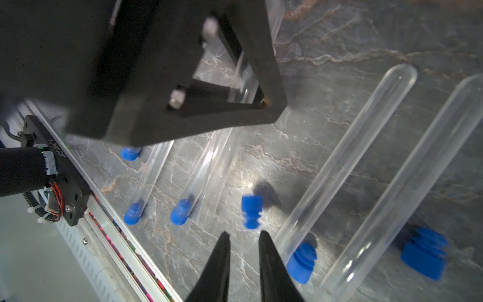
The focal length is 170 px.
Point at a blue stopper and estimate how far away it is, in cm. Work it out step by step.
Pixel: (423, 255)
Opposite edges: (418, 272), (436, 232)
Apparent size = √((436 − 418)² + (272 − 232)²) = 44 px
True size ≈ 2.2 cm
Depth = focal length × true size ÷ apparent size = 170 × 2.2 ÷ 44 = 8.5 cm
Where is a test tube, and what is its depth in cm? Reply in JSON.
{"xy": [396, 83], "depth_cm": 9.7}
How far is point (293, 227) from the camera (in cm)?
12.5
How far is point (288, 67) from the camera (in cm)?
12.0
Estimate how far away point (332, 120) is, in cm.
11.1
